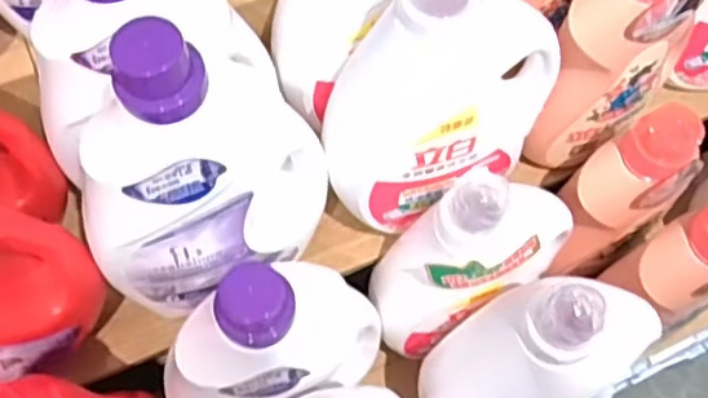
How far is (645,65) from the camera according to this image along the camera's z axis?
72.1 centimetres

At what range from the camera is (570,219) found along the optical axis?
2.479 feet

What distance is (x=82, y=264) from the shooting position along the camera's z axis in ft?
2.139

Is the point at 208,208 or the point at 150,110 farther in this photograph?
the point at 208,208

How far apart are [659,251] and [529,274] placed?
146 millimetres

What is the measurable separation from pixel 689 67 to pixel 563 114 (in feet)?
0.741

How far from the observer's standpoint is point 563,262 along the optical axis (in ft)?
2.835

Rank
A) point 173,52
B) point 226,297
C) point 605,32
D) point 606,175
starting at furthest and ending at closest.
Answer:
point 606,175 > point 605,32 > point 226,297 > point 173,52

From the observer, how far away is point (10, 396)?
559 millimetres

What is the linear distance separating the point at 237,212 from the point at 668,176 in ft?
1.364

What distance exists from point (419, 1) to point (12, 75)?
0.409 meters

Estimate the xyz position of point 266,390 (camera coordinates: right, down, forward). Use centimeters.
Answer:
(-7.0, 15.4, 60.8)

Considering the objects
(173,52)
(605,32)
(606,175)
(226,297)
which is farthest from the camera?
(606,175)

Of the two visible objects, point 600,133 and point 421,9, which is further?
point 600,133

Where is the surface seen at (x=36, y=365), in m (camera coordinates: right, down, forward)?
(-0.284, 0.148, 0.677)

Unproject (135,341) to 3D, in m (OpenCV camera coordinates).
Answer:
(-0.220, 0.143, 0.759)

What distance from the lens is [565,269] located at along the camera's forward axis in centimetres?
87.1

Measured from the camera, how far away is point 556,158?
83.0 cm

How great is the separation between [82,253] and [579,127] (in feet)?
1.664

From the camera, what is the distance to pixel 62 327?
0.674m

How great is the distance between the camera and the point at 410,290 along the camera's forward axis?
0.738 m

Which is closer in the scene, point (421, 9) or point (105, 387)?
point (421, 9)

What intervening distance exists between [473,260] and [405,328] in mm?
151
